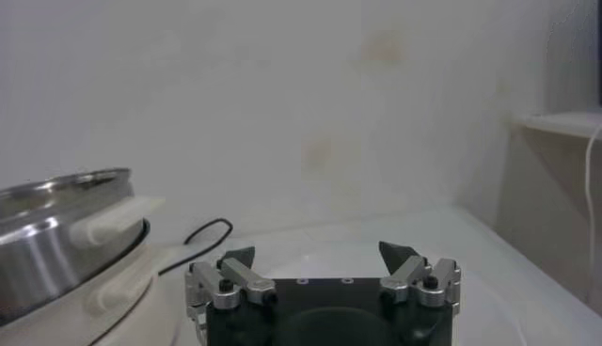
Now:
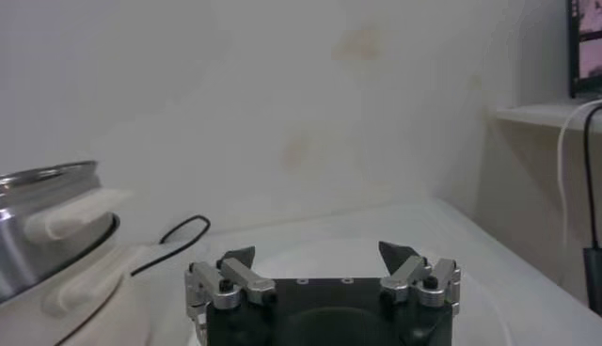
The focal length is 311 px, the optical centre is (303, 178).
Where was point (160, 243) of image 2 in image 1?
[184, 244]
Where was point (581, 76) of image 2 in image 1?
out of view
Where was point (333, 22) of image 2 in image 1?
[355, 30]
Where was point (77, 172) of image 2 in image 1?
[113, 180]
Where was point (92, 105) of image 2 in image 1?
[123, 112]
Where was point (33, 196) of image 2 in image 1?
[77, 204]
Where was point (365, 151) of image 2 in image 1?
[385, 158]
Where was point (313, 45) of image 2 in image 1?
[335, 54]
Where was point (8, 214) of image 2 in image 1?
[55, 223]
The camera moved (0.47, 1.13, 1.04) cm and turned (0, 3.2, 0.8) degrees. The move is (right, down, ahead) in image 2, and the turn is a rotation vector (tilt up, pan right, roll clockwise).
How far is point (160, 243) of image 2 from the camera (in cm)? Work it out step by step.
Same point in image 1: (184, 244)
Lens distortion: small
Corrected for the turn = (184, 244) rotated by (0, -3.2, -0.8) degrees = (165, 247)
Disparity in x = 165 - 160 = 5 px, too small to triangulate
Estimated depth ~ 64.7 cm
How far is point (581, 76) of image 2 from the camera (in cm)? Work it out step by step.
Same point in image 1: out of view, so can't triangulate
Estimated depth ~ 51.6 cm
